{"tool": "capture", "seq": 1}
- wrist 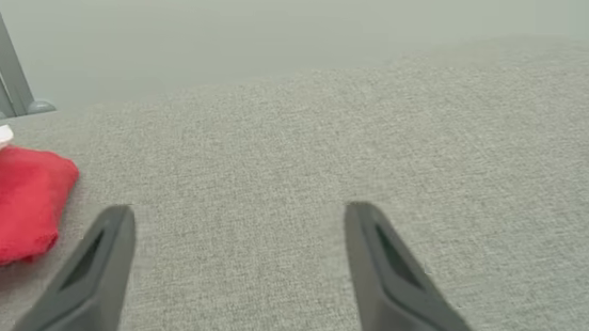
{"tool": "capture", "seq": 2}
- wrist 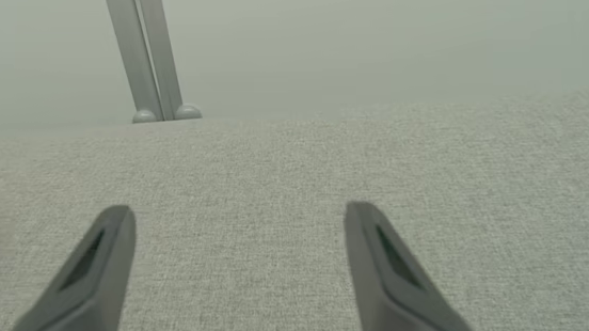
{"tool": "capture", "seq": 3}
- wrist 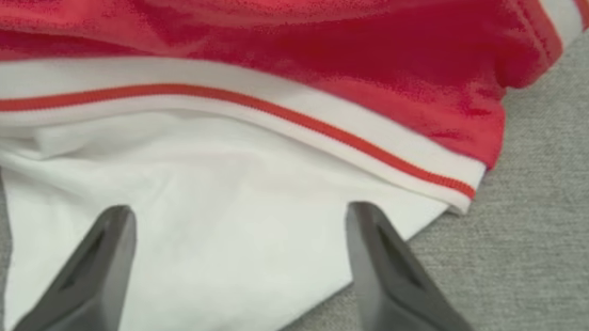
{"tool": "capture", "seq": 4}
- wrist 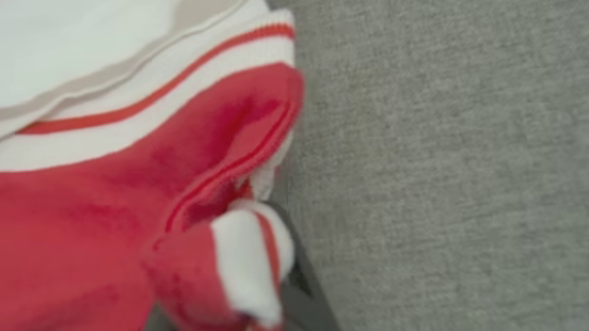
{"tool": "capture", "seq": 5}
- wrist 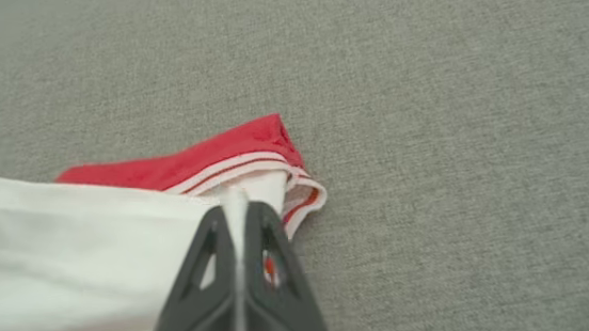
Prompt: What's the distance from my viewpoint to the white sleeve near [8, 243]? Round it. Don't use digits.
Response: twelve centimetres

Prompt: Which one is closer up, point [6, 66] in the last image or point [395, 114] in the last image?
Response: point [395, 114] in the last image

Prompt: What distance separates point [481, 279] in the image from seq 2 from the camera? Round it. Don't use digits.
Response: twenty-five centimetres

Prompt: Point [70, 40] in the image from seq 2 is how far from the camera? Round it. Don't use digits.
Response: seventy-two centimetres

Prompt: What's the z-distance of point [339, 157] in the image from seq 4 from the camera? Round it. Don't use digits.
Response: twelve centimetres

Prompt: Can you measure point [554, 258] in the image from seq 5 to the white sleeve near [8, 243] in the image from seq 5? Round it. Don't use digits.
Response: sixteen centimetres

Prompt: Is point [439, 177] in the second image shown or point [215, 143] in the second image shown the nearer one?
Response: point [439, 177] in the second image shown

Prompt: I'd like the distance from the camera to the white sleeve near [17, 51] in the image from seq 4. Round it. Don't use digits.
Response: thirteen centimetres

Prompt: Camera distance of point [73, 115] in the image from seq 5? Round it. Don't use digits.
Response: twenty-six centimetres

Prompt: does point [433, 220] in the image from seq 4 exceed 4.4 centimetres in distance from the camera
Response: yes

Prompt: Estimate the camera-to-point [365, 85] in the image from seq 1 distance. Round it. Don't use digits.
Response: thirty-nine centimetres

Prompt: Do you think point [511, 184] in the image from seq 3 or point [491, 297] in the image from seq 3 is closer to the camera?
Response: point [491, 297] in the image from seq 3

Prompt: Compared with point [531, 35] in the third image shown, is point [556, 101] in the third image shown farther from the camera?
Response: yes

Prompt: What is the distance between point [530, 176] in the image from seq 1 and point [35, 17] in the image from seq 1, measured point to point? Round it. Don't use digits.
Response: sixty-one centimetres

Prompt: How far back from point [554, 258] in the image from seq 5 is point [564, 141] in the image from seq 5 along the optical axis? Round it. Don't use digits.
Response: three centimetres

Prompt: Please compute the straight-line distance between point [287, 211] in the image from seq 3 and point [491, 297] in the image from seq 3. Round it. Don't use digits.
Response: six centimetres

